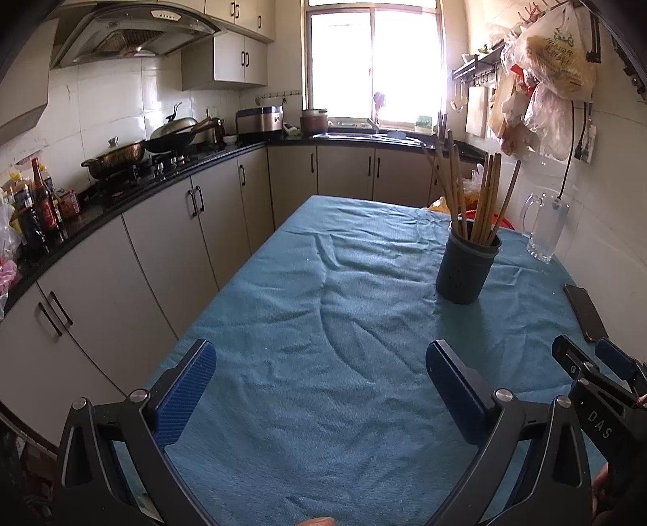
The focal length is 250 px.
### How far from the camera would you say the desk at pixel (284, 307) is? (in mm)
About 324 mm.

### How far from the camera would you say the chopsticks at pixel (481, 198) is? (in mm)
About 312 mm.

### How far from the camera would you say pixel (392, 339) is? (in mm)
About 282 mm.

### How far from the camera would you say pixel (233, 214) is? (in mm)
About 1335 mm.

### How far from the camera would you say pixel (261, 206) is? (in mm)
About 1639 mm.

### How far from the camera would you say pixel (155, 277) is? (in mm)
About 844 mm.

